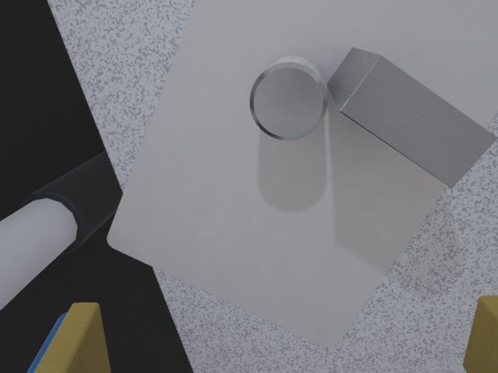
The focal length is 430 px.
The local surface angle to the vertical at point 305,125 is 90 deg.
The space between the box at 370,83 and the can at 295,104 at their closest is 5 mm.
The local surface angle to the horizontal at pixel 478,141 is 0 deg.
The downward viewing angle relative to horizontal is 69 deg.
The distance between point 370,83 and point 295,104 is 81 mm.
